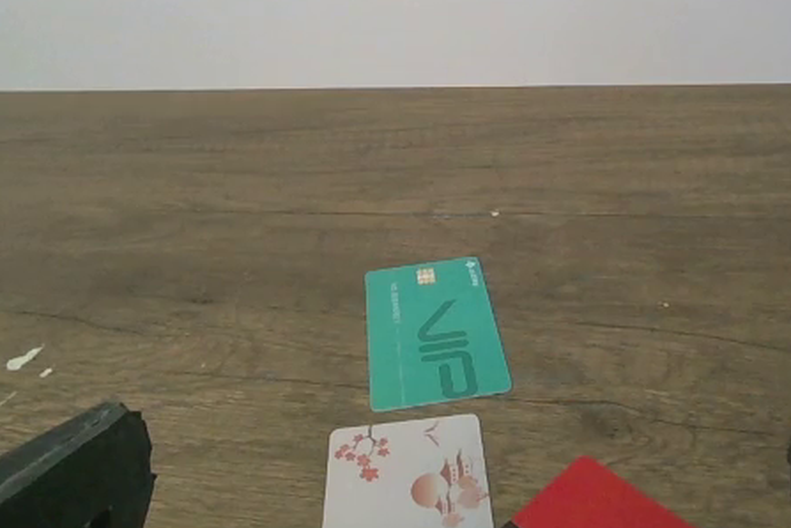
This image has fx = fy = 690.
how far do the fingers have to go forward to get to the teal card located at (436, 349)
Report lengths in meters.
I'd say 0.159m.
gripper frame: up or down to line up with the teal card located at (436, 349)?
You'd move down.
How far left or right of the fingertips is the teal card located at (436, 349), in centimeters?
Approximately 1.3cm left.
